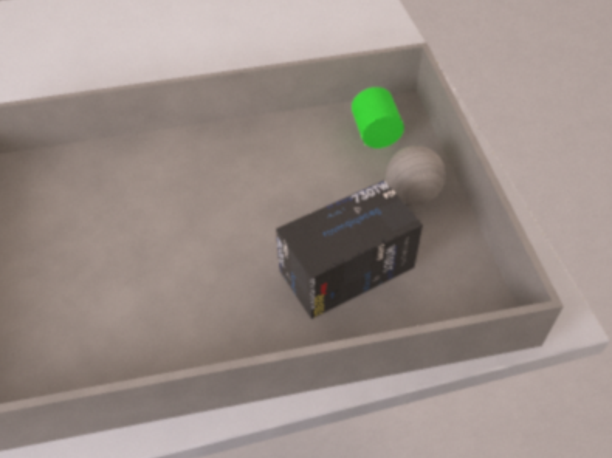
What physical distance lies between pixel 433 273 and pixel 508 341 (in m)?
0.113

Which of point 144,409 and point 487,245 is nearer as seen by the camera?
point 144,409

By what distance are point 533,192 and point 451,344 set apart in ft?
4.792

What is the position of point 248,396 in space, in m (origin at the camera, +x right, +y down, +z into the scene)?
(-0.053, 0.156, 0.618)

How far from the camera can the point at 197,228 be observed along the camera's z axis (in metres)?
0.756

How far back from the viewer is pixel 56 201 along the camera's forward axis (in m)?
0.785

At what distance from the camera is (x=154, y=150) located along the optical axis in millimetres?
834

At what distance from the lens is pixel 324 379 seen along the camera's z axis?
0.622m

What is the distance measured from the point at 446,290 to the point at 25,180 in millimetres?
517

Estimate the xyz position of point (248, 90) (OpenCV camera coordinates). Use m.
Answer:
(-0.072, -0.175, 0.838)

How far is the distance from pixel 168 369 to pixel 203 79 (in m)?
0.359

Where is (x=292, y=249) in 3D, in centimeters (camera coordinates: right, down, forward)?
(-1.3, 2.0, 64.0)

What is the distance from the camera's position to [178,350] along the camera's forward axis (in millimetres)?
661

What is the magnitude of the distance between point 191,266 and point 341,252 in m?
0.182

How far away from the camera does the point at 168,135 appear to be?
85.1 centimetres

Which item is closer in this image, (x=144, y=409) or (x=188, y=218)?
(x=144, y=409)

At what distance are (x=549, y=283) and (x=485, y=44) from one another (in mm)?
1968

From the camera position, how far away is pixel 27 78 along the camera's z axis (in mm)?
932

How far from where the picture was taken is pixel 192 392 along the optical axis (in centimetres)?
58.8

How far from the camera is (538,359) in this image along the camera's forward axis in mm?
655
